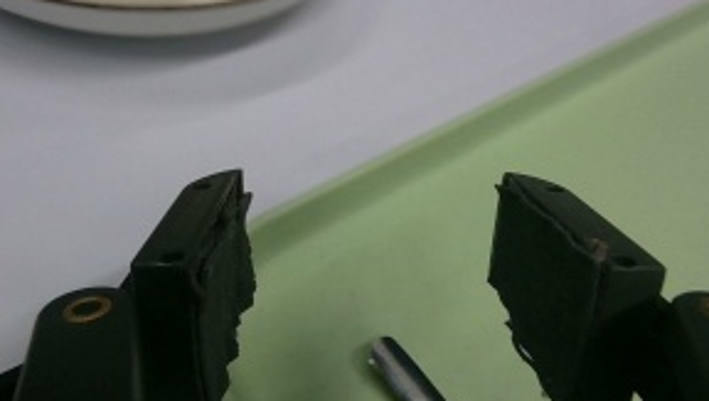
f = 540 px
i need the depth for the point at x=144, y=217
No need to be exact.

approximately 153mm

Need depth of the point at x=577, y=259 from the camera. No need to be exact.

approximately 79mm

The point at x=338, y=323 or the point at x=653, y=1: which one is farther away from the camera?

the point at x=653, y=1

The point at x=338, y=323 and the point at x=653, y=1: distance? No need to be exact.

approximately 254mm

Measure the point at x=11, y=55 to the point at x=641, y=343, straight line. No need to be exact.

approximately 202mm

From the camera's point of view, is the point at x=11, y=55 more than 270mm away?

no

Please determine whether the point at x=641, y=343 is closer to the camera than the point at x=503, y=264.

yes

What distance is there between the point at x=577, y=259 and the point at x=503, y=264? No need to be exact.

approximately 22mm

